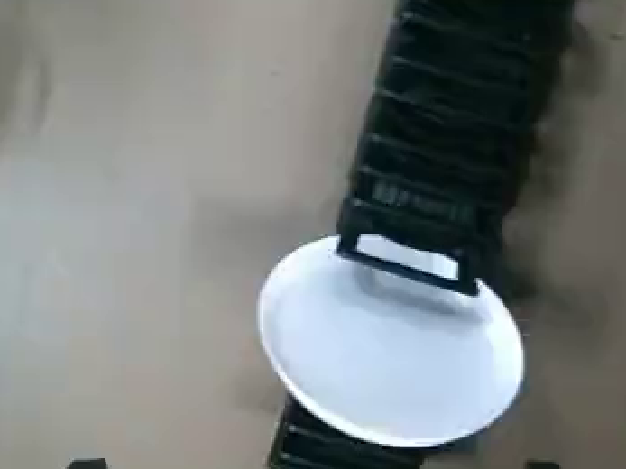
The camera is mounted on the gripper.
<question>Lining up with the black dish rack at (478, 31) — what's the left/right and up/down move for the gripper in inches?</question>
<answer>right by 3.6in, up by 5.9in</answer>
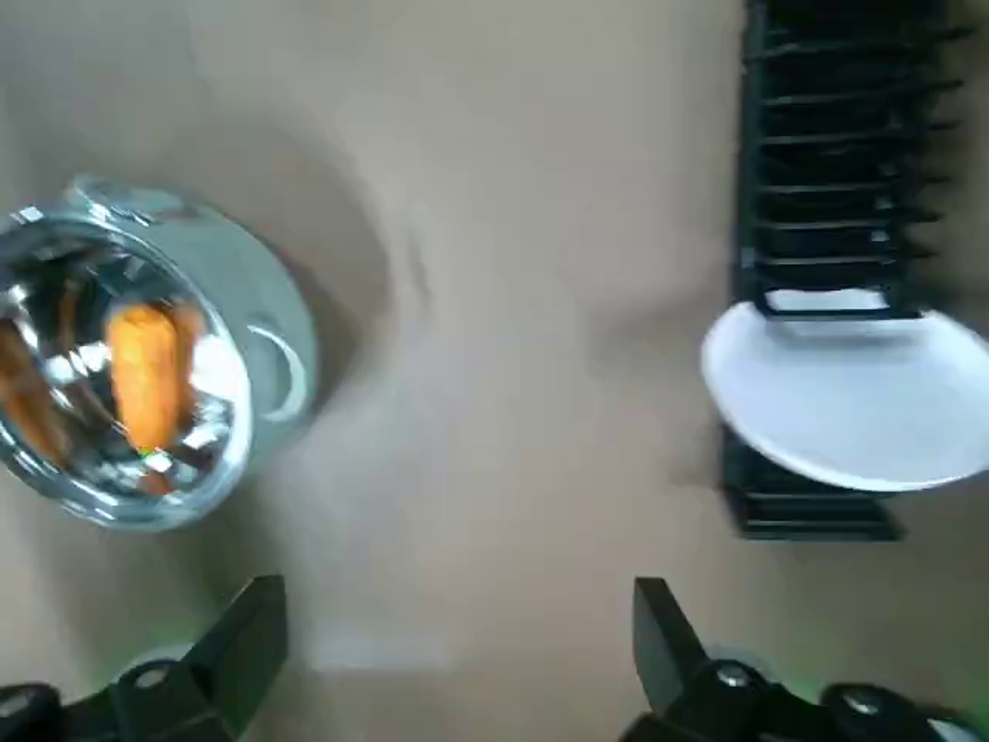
<question>Lining up with the black dish rack at (846, 81) — what's the left/right and up/down move for the gripper in inches?</question>
<answer>right by 9.6in, up by 8.7in</answer>
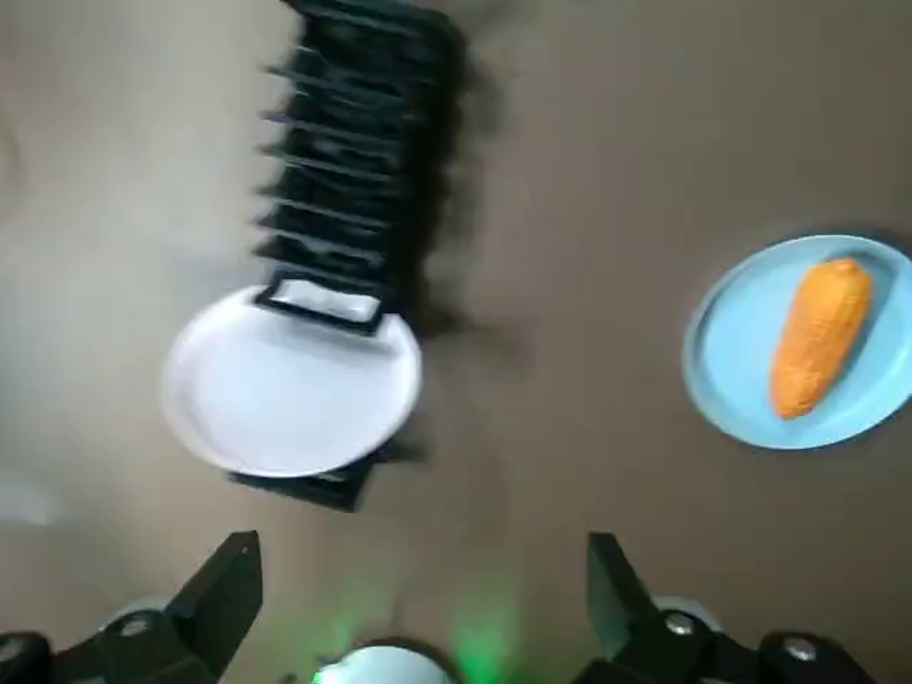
<question>Lining up with the corn at (831, 302) — what's the left/right and up/down move for the gripper in inches?</question>
<answer>right by 11.0in, up by 2.2in</answer>
